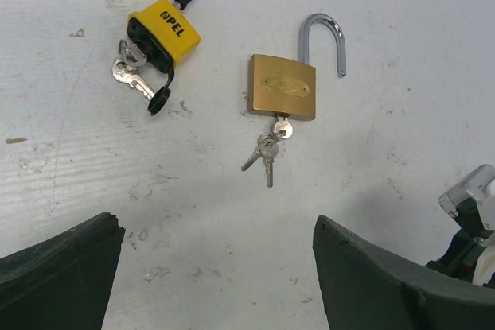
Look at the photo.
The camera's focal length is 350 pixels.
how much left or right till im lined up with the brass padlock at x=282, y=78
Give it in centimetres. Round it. About 5 centimetres to the right.
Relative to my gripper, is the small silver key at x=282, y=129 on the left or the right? right
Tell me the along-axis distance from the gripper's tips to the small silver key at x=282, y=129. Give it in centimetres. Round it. That'd be 16 centimetres.
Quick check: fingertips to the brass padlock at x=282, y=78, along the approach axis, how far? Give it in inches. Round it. 7 inches.
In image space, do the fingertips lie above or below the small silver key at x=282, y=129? In the photo, the fingertips are below the small silver key at x=282, y=129.
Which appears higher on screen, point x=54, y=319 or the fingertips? The fingertips are higher in the picture.
